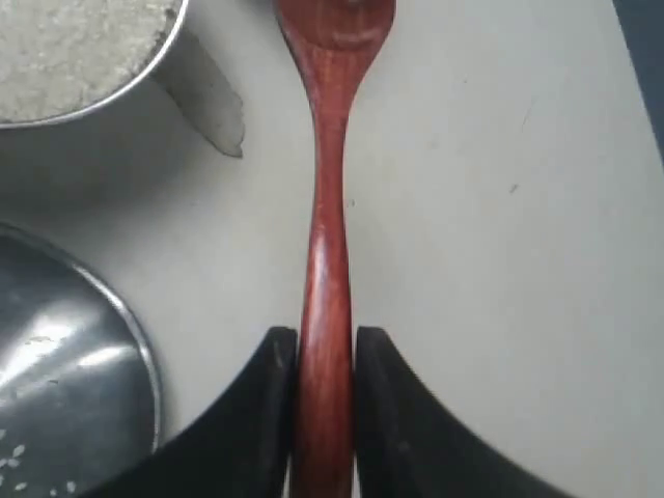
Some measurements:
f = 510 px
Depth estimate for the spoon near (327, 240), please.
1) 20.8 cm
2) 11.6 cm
2
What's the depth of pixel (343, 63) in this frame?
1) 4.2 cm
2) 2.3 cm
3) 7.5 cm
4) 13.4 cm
4
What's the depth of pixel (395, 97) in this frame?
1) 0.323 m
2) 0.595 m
1
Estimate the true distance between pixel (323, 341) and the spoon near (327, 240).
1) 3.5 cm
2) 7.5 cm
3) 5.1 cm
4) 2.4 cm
4
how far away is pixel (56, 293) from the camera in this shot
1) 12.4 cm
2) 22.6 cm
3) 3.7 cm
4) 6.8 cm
2
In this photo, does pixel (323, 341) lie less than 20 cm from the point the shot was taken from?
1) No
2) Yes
2
